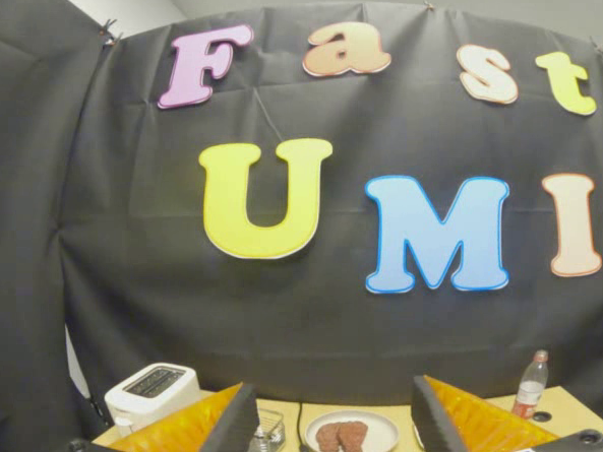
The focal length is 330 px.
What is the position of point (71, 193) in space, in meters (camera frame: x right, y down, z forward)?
(-0.778, -0.136, 0.894)

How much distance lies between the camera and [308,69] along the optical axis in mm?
880

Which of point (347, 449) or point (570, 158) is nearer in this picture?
point (347, 449)

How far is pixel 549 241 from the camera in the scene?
700 millimetres

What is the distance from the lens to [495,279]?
28.43 inches

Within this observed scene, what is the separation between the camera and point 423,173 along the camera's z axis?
79.1 cm

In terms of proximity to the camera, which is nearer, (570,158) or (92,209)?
(570,158)

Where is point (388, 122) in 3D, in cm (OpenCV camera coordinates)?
(23.2, -32.3, 82.1)

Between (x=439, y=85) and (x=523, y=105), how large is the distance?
27.9cm

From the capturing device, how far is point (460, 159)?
779 mm

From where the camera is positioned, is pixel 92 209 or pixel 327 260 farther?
pixel 92 209

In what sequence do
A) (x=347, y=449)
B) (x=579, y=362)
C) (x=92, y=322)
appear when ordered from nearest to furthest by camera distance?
(x=347, y=449) → (x=579, y=362) → (x=92, y=322)

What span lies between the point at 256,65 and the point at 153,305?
2.873 feet

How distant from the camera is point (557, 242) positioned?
0.695m

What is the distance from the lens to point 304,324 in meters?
0.796

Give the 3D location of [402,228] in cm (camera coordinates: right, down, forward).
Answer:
(24.9, 0.4, 77.9)

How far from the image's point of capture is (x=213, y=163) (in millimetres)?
856

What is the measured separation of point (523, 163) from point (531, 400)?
2.334ft

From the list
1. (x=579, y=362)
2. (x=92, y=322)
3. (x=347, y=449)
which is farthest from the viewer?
(x=92, y=322)

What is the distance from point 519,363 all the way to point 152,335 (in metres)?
1.071

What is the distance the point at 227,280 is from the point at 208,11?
2.803 metres

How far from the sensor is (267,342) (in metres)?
0.807

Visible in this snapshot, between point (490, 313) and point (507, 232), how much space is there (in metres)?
0.248
